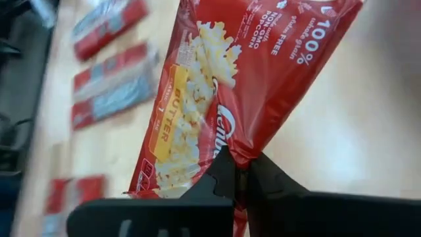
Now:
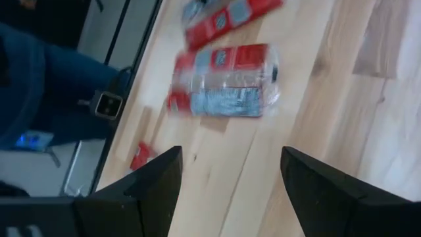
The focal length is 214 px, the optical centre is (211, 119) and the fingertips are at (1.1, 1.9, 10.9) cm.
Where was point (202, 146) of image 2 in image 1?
[118, 146]
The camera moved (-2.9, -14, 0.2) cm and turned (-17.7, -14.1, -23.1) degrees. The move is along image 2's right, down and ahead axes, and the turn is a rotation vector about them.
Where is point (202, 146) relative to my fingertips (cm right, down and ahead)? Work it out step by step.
Match in image 1: (118, 146)
Lens distortion: small
Without the rotation = (118, 146) rotated by (17.7, 14.1, 23.1) degrees = (183, 54)
Disparity in y = 54 - 146 = -92 px
Pixels from centre = 54 - 119 = -65 px
Depth = (focal length * move down - pixels from centre * move ahead) / disparity = (214 * (-14) - (-65) * 0.2) / (-92) = (-2996 - (-13)) / (-92) = -2983 / (-92) = 32.4 cm
Right of the camera = (x - centre x) * depth / focal length = (202 - 211) * 32.4 / 214 = -1.4 cm
Down from the camera = (y - centre y) * depth / focal length = (146 - 119) * 32.4 / 214 = 4.1 cm
From the fingertips = (right, down, depth) - fingertips = (-1.4, 4.1, 32.4) - (1.1, 1.9, 10.9) = (-2.5, 2.2, 21.5) cm
Between the fingers? no
